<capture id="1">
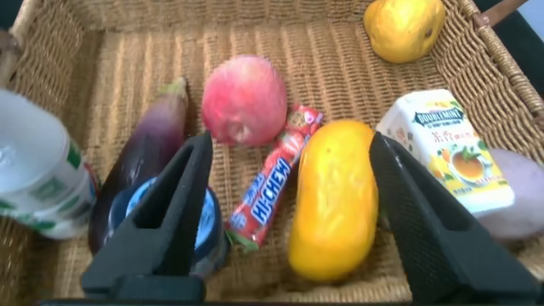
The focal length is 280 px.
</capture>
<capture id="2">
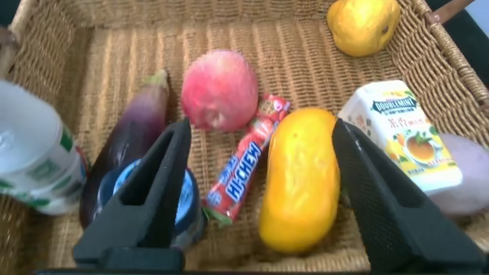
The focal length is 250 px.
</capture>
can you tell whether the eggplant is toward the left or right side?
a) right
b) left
b
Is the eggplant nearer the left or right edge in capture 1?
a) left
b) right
a
